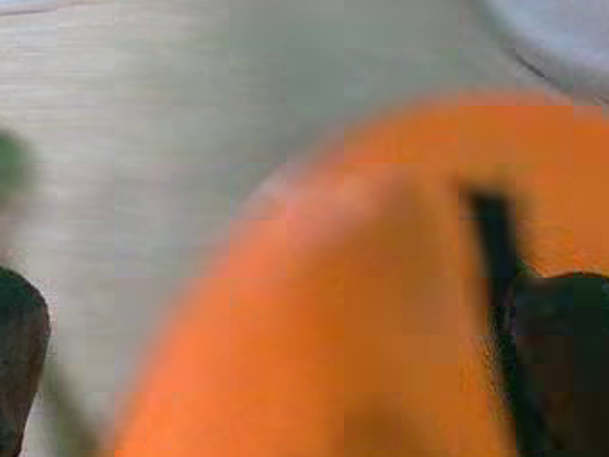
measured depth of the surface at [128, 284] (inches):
7.7
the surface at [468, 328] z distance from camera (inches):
7.2
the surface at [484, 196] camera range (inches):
8.0
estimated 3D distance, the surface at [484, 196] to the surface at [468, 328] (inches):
1.6
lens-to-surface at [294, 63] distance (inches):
9.9
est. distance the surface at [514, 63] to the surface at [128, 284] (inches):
5.9
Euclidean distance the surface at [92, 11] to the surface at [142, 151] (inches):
3.1
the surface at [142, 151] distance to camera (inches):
8.9
